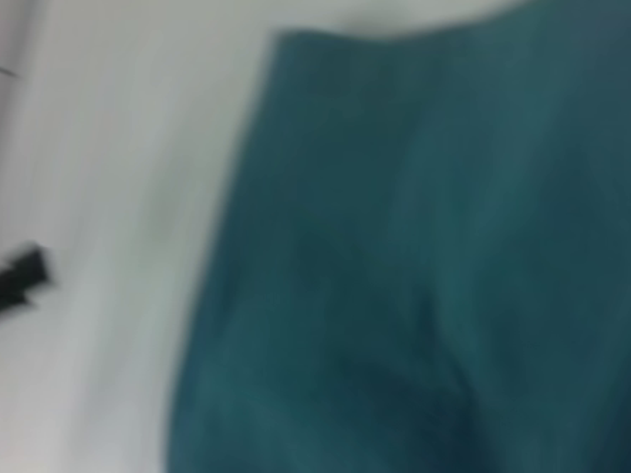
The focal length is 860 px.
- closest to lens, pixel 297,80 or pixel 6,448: Pixel 297,80.
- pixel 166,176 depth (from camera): 502mm.
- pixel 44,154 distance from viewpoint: 645mm.
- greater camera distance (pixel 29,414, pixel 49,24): Pixel 49,24.
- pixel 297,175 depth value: 402mm.
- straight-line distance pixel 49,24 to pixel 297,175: 382mm.
